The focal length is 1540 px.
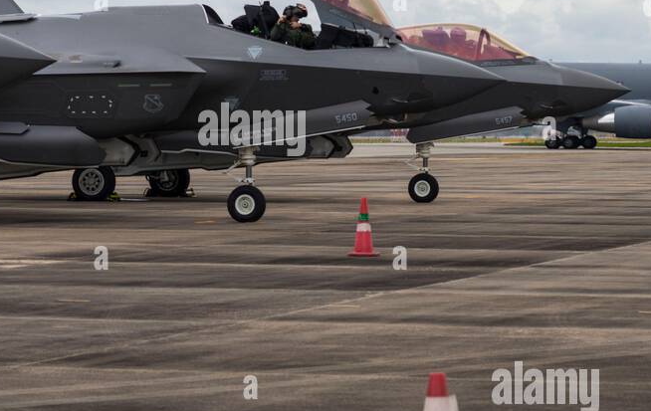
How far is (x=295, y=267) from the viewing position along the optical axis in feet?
52.0

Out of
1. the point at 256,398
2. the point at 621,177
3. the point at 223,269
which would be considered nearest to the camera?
the point at 256,398

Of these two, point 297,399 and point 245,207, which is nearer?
point 297,399

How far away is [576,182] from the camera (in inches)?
1463

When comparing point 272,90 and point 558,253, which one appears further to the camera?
point 272,90

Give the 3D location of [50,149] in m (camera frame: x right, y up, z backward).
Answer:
(-4.02, 0.81, -22.31)

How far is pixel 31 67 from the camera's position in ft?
48.2

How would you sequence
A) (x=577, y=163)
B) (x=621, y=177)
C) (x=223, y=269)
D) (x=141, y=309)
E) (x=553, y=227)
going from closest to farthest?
(x=141, y=309), (x=223, y=269), (x=553, y=227), (x=621, y=177), (x=577, y=163)

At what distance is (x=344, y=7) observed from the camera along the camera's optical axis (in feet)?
79.1

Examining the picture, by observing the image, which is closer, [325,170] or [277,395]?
[277,395]

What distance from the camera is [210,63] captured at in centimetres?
2392

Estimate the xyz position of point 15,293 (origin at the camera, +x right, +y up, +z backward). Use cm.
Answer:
(-272, -77, -1339)

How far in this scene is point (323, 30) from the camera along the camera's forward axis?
24072 mm

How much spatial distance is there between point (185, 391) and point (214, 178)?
30676 mm

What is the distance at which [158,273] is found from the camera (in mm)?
15079

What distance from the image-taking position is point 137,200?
27343mm

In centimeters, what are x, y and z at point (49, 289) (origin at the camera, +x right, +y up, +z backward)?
(-247, -75, -1369)

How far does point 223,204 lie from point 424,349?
53.9ft

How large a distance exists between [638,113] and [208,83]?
161 ft

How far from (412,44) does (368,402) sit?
1907 centimetres

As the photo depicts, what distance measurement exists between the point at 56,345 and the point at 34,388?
5.34 feet

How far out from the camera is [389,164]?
52429mm

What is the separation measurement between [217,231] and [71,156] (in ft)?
10.2
